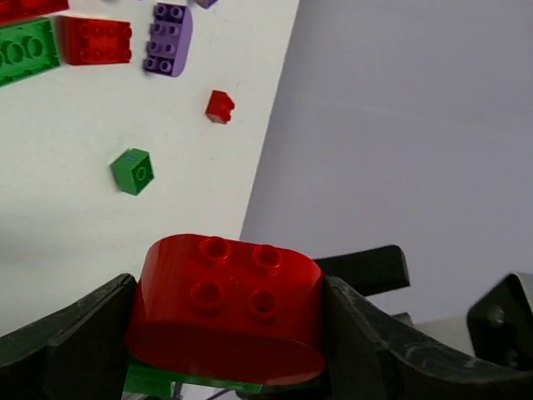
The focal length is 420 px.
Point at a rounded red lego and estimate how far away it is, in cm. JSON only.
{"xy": [231, 298], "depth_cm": 12.4}
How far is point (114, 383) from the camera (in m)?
0.12
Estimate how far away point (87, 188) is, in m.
0.38
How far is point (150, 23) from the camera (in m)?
0.39
